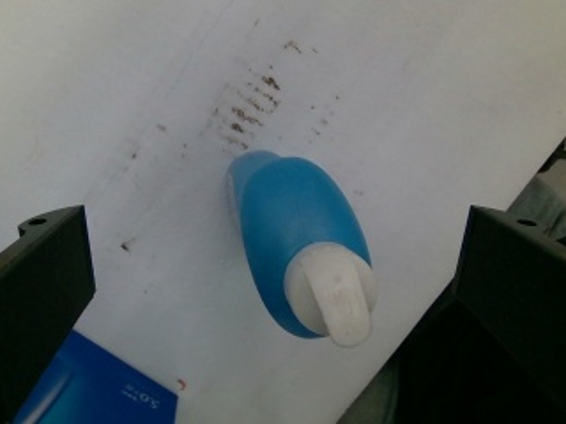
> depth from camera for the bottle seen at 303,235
15.3 centimeters.
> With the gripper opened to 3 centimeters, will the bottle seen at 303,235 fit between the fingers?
No.
